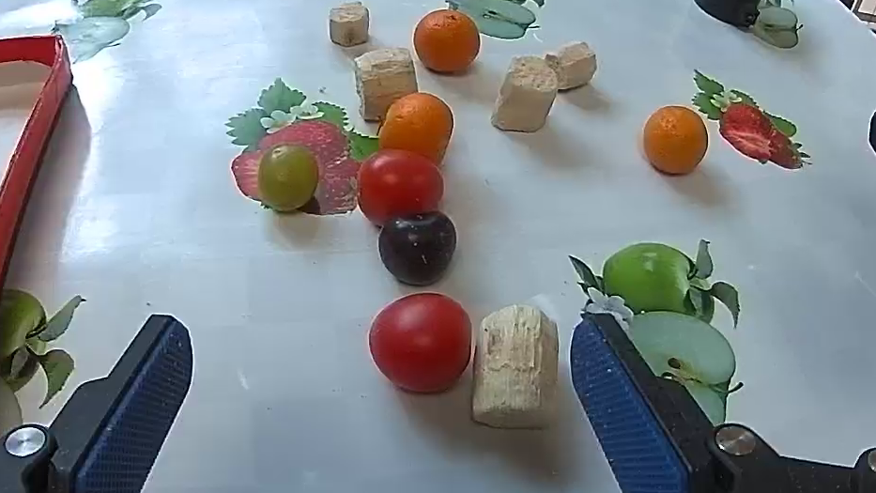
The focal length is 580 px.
Operator: Answer up or down. In the frame, which way is the red tomato at (421, 336) from the green grape-like fruit at (285, 171)?
Robot: down
Operator: To place the green grape-like fruit at (285, 171) at the red tomato at (421, 336), which direction across the image would it travel, left or right?
Robot: right
Operator: Hey, quick question: would the red tomato at (421, 336) be narrow enough for the gripper if the fingers open to 60 millimetres?
Robot: yes
